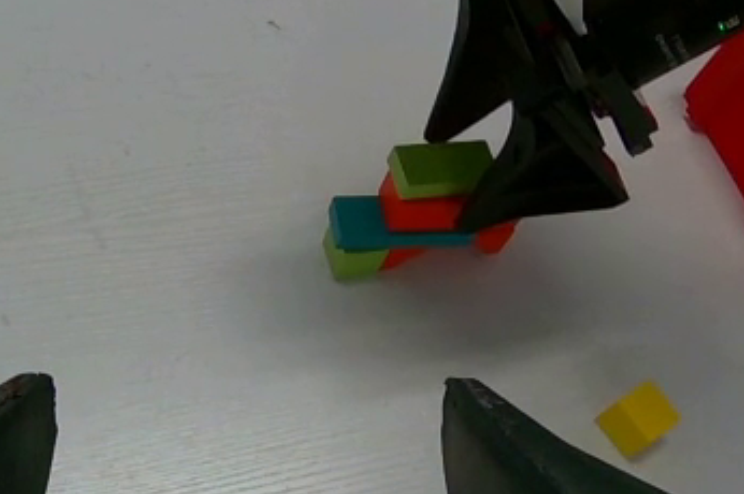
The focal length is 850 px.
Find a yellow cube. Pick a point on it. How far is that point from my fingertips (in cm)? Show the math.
Where the fingertips would meet: pixel (243, 395), depth ≈ 14.9 cm
Yellow cube: pixel (641, 419), depth ≈ 41.4 cm
Forward = object depth − fingertip depth = 41.4 − 14.9 = 26.5 cm
Right of the fingertips ≈ 18.7 cm
Down from the fingertips ≈ 4.2 cm
Total distance = √(forward² + right² + down²) = √(26.5² + 18.7² + 4.2²) = 32.7 cm
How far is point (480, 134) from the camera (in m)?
0.517
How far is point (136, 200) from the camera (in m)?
0.458
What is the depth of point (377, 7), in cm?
56.0
